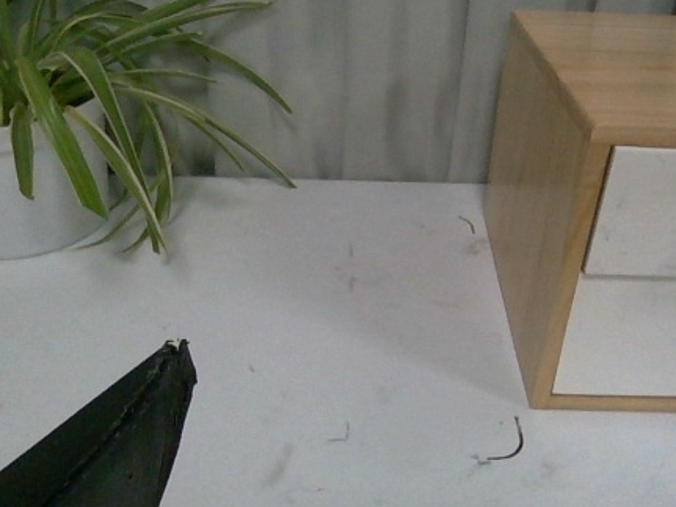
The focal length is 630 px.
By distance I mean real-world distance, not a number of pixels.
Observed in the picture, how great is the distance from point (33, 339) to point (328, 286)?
0.230 metres

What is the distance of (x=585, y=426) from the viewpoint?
16.26 inches

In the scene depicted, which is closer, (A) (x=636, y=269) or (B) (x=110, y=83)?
(A) (x=636, y=269)

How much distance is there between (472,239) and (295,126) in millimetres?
222

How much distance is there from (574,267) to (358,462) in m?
0.177

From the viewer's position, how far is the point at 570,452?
0.396 meters

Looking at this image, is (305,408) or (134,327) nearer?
(305,408)

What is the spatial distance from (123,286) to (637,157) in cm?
41.1

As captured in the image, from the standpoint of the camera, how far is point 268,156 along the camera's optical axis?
2.242ft

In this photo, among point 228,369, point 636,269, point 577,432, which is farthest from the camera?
point 228,369

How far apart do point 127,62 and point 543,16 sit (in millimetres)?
374

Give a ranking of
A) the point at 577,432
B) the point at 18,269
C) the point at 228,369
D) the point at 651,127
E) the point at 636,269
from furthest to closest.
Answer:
the point at 18,269
the point at 228,369
the point at 577,432
the point at 636,269
the point at 651,127

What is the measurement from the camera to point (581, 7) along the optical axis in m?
0.559

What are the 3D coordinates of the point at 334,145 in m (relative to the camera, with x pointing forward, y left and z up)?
(0.679, 0.003, 0.118)

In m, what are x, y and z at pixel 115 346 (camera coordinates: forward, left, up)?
(0.479, 0.164, -0.068)

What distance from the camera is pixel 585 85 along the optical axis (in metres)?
0.354

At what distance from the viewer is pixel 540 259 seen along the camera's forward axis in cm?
40.4

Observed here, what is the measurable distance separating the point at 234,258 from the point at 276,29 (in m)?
0.224

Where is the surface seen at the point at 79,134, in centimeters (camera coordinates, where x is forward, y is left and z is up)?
(49.2, 20.0, 9.3)

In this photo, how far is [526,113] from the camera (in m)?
0.450

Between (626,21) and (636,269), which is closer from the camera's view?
(636,269)

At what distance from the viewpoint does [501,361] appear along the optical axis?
466 millimetres

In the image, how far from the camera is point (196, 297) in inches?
20.81
